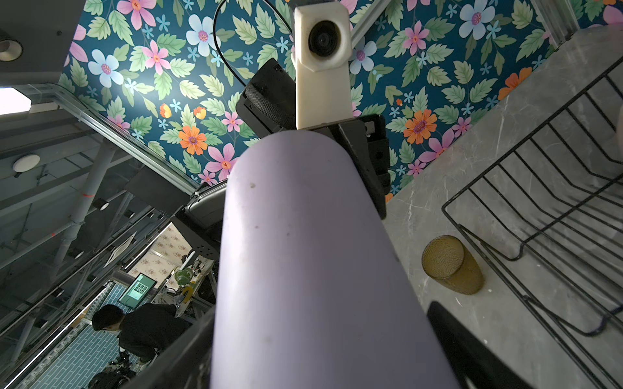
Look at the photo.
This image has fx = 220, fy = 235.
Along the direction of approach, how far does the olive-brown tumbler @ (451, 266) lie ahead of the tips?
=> ~18.9 cm
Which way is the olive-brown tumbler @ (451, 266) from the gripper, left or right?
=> Right
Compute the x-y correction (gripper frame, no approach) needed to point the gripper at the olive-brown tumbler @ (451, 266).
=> Right by 19.7 cm; down by 16.0 cm
